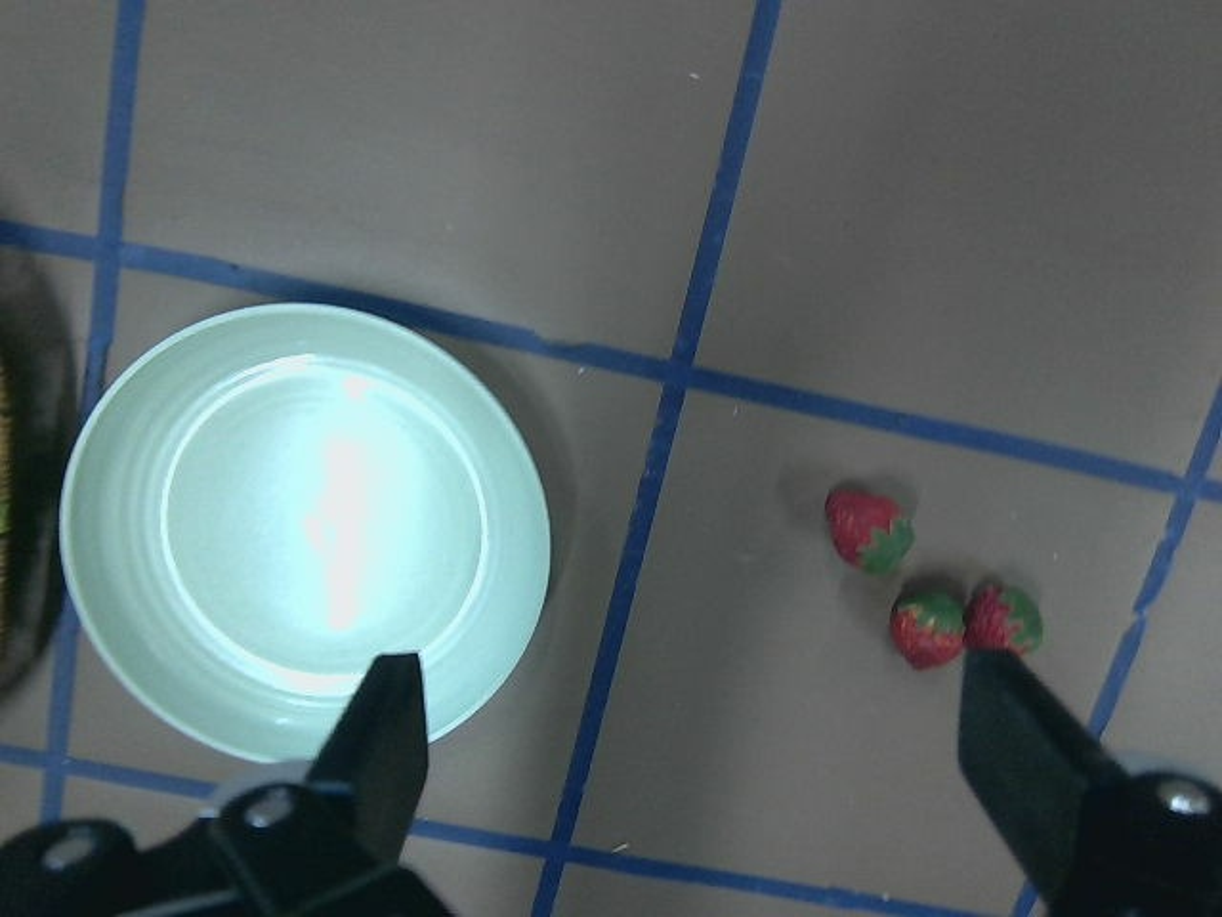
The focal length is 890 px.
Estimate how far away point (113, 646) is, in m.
0.373
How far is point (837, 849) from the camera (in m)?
0.440
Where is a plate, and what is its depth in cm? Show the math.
Pixel: (302, 497)
Edges: (63, 564), (541, 493)
Apparent span = √((541 − 63)² + (564 − 493)²) = 483 px
Physical span ≈ 19.5 cm
Depth = focal length × physical span ÷ apparent span = 890 × 19.5 ÷ 483 = 35.9 cm
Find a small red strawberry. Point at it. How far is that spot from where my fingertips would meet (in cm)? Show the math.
Where the fingertips would meet: pixel (690, 672), depth ≈ 15.9 cm
Small red strawberry: pixel (871, 530), depth ≈ 37.3 cm
Forward = object depth − fingertip depth = 37.3 − 15.9 = 21.4 cm
Right of the fingertips ≈ 9.1 cm
Down from the fingertips ≈ -0.8 cm
Total distance = √(forward² + right² + down²) = √(21.4² + 9.1² + (-0.8)²) = 23.3 cm
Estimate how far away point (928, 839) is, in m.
0.441
